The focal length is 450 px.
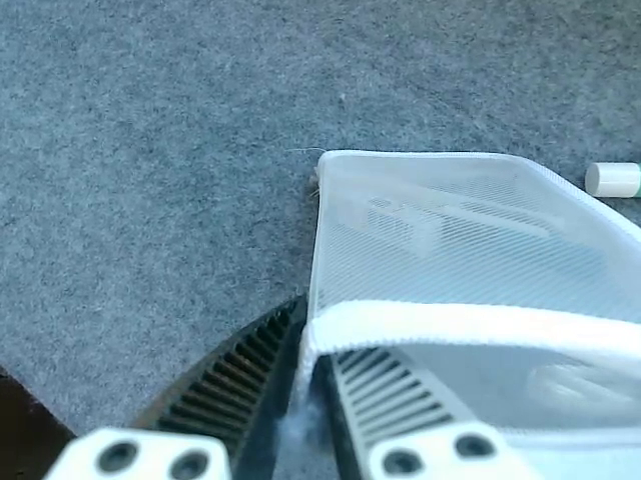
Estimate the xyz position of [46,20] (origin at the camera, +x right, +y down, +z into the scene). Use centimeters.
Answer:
(-21.0, -16.7, 34.4)

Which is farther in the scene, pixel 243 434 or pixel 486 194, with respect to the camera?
pixel 486 194

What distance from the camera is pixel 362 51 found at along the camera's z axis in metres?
0.312

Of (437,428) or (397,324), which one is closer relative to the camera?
(437,428)

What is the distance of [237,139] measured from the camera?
0.308 metres

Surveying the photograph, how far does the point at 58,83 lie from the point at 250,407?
1.100 feet

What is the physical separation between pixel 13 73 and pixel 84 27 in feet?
0.208

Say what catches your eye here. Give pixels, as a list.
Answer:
- mesh pouch (452, 251)

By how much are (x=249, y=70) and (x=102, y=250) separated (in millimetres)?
158

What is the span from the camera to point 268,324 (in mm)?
121

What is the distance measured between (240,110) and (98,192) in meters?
0.112

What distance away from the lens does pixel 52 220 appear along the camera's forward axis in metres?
0.308

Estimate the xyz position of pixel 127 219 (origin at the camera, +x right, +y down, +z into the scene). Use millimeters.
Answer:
(-129, -14, 303)

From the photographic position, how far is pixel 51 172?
0.317 m

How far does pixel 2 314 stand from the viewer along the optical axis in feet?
0.970

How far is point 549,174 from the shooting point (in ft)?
0.888

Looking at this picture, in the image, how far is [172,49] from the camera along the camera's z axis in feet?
1.077
